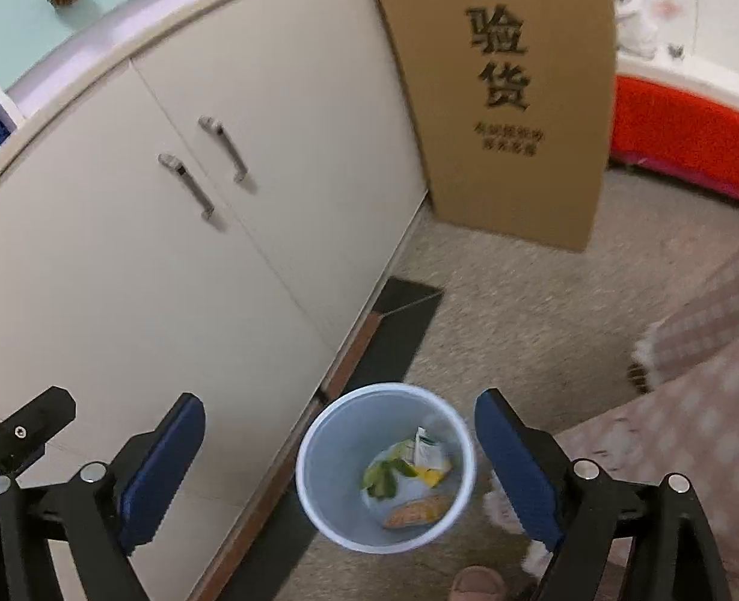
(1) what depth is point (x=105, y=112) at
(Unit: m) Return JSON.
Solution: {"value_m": 0.262}
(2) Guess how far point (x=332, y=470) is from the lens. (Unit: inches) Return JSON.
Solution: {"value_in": 22.7}
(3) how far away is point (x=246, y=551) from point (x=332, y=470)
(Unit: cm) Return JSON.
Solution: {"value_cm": 35.0}
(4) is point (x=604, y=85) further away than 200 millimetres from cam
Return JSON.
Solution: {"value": true}
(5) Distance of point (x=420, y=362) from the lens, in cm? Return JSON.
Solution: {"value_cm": 81.8}
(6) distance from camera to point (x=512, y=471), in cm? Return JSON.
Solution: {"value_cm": 8.5}
